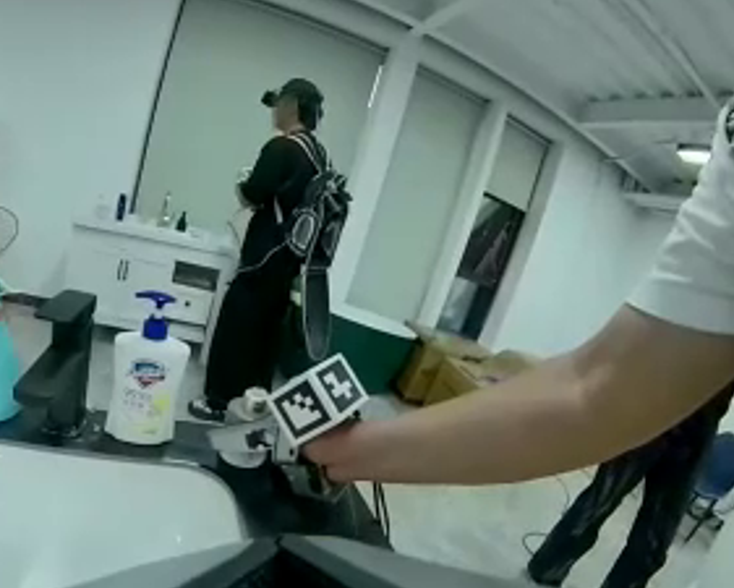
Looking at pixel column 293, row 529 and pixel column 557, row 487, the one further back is pixel column 557, row 487.
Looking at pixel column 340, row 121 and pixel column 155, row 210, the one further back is pixel column 340, row 121.
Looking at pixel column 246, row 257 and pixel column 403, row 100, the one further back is pixel column 403, row 100.
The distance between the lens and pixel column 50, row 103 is 2.0 m.
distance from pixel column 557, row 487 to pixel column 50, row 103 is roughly 4.4 m
